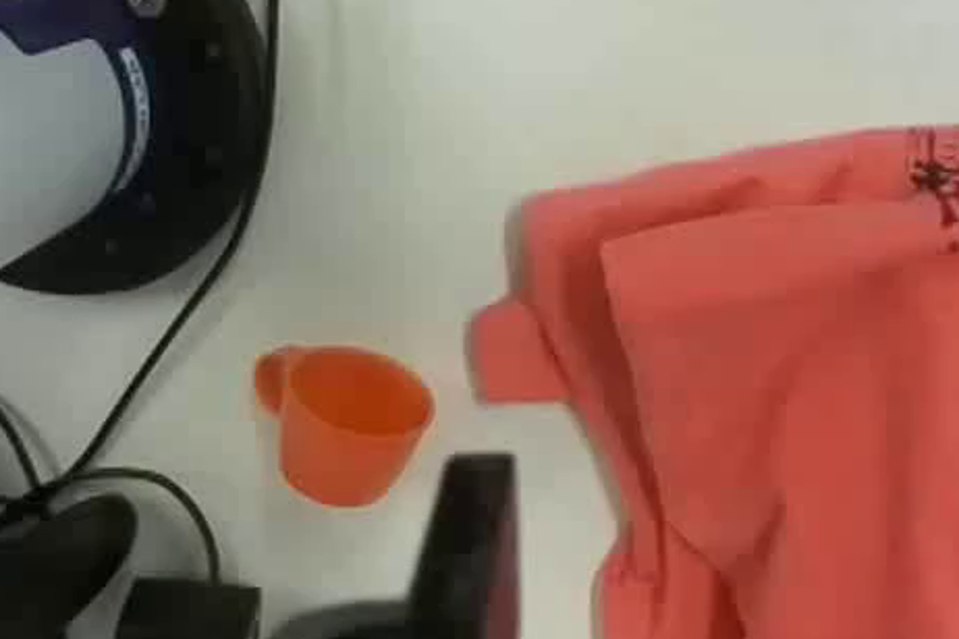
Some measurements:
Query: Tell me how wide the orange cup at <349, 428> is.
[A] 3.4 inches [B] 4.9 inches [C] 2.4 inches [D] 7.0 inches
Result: [C] 2.4 inches
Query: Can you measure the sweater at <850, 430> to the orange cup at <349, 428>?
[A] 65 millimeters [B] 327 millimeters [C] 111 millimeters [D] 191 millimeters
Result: [D] 191 millimeters
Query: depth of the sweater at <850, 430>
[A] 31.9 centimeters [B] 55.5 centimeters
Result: [B] 55.5 centimeters
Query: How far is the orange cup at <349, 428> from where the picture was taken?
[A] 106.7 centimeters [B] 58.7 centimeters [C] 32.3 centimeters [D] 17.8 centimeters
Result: [B] 58.7 centimeters
